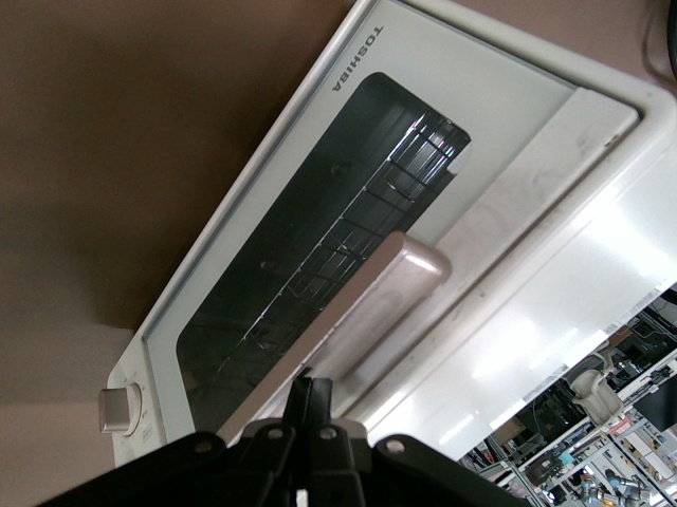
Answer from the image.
Q1. The point at (40,335) further away than the oven door at (317,264)?
A1. Yes

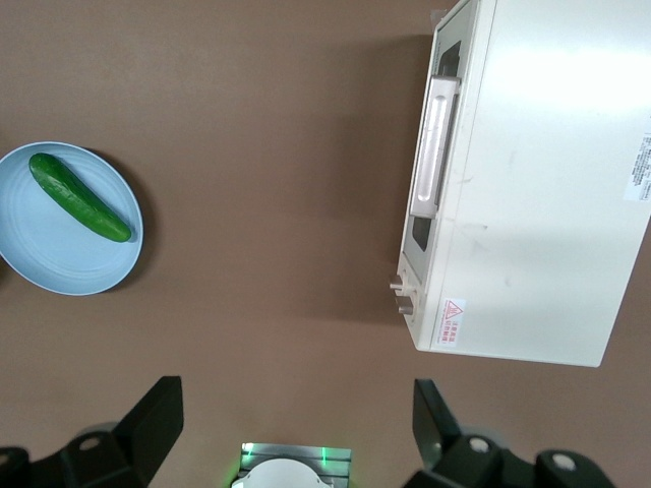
Q2. The point at (269,342) further away than the door at (425,218)?
A2. Yes

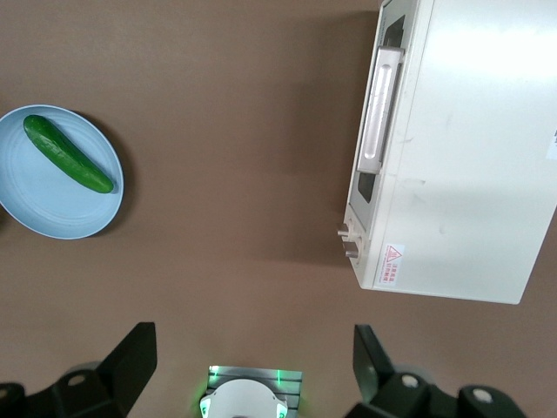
Q3. The oven at (469,148) further away than the point at (479,334)?
A3. No

